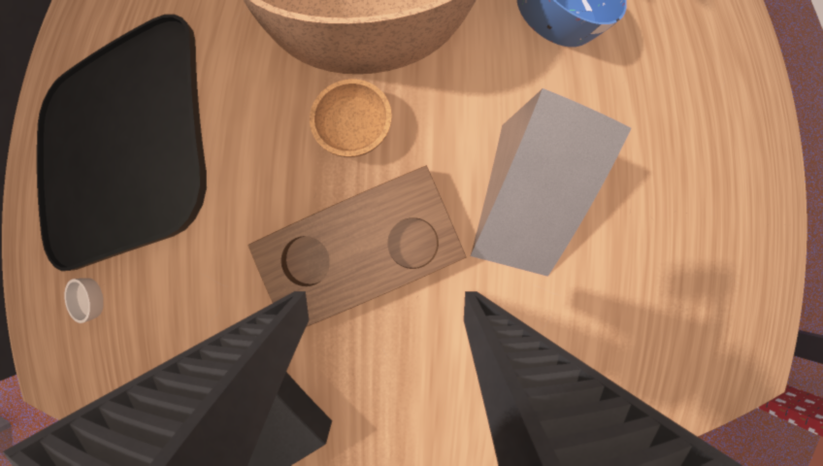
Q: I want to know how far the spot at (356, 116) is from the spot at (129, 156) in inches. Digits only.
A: 7.1
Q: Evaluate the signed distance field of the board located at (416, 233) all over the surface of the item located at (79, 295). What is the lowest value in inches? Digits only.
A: 6.0
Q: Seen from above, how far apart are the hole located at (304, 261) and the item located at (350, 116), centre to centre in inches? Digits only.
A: 3.6
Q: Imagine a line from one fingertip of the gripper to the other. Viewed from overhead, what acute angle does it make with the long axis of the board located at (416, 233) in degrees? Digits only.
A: 23
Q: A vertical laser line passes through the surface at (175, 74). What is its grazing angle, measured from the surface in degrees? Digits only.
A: 90
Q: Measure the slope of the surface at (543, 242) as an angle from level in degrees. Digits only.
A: 37
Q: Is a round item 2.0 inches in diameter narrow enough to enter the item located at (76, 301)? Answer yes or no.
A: no
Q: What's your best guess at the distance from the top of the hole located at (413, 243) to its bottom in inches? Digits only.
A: 0.3
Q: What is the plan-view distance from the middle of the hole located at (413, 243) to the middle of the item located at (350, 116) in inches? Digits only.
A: 3.4
